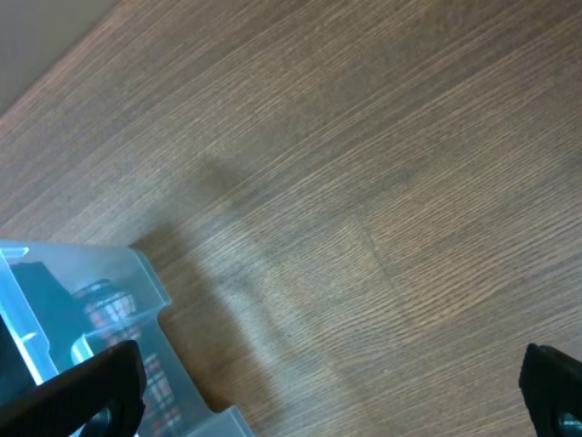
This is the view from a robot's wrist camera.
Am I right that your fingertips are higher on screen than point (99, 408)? yes
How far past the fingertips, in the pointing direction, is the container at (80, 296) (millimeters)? 160
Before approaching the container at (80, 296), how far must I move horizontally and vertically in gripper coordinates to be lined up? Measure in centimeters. left 19.1; down 9.9
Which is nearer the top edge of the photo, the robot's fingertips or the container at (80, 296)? the container at (80, 296)
